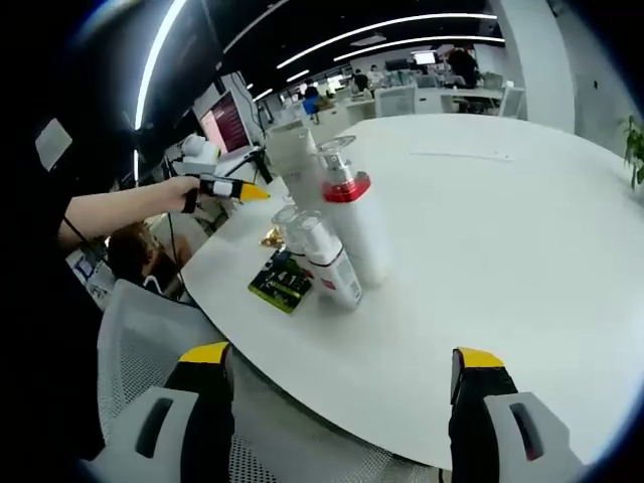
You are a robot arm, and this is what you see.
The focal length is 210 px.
Q: What's the distance between the point at [238, 362] and the red-collared bottle at [357, 221], in centimeters? Just the number.
A: 25.0
Q: Estimate how far from the lens the point at [459, 354] is. Report lengths in centimeters. Just the number.
A: 8.3
